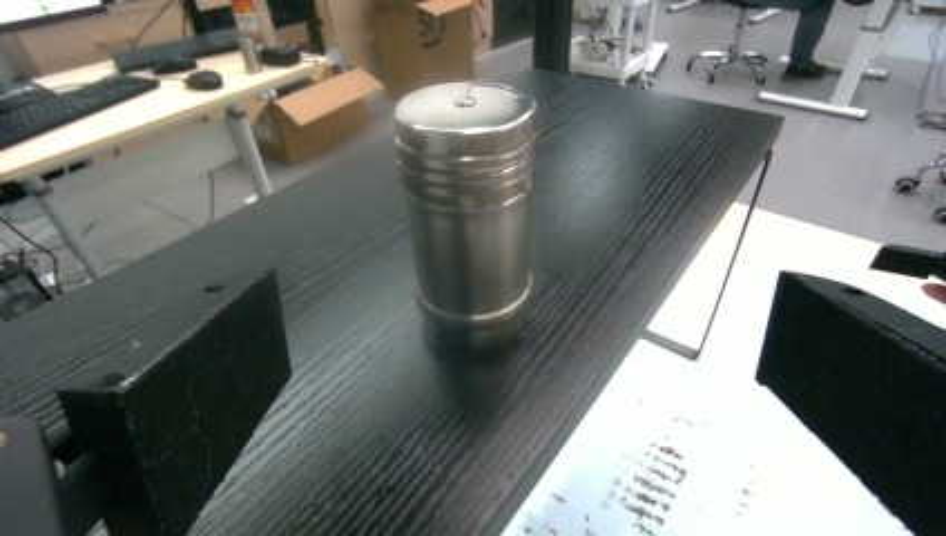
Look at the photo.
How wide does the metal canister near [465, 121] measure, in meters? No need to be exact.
Best guess: 0.04 m.
